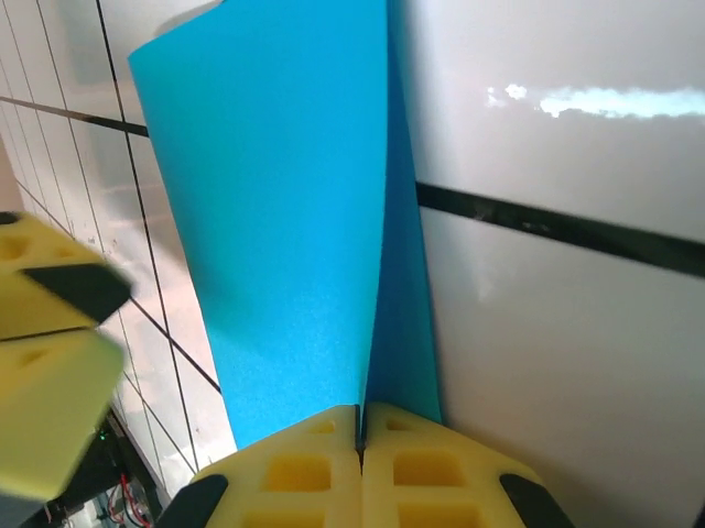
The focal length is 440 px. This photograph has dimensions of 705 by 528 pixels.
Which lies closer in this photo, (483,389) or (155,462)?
(483,389)

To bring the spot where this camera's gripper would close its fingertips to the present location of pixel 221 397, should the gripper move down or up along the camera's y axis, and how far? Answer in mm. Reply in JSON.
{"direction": "down", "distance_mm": 19}

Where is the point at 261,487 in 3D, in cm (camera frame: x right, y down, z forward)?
(-1.3, 3.2, 6.3)

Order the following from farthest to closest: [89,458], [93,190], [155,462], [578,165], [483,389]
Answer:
[89,458] > [155,462] > [93,190] > [483,389] > [578,165]

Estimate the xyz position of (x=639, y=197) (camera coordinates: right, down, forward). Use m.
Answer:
(0.032, -0.008, 0.049)

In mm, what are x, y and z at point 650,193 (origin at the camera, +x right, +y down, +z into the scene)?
(33, -8, 48)

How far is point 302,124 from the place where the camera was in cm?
8.7

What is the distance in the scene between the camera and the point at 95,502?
1.562 feet

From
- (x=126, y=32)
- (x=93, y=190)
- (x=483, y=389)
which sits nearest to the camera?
(x=483, y=389)

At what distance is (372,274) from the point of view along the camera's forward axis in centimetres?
8.4

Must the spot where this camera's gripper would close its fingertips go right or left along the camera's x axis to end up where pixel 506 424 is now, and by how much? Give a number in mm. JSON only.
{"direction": "right", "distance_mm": 24}

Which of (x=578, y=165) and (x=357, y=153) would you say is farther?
(x=357, y=153)

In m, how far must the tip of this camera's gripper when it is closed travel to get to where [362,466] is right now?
0.027

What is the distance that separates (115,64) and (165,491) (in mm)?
349

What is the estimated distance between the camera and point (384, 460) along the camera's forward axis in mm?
68

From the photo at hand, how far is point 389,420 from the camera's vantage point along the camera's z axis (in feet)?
0.267

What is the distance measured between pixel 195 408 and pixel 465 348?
0.596 feet

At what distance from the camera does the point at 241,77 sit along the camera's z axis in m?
0.097

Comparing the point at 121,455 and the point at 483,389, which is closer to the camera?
the point at 483,389

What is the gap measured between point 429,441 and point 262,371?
7.5 centimetres

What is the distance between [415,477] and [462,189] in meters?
0.048

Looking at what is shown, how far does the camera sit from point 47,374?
0.096 metres

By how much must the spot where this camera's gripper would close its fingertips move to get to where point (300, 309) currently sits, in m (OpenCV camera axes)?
(-0.015, -0.024, 0.015)

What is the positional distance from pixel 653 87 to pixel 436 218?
33 millimetres

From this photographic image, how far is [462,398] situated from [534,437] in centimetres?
1.4

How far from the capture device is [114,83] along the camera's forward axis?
0.169m

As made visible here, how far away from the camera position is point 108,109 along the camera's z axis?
0.183 metres
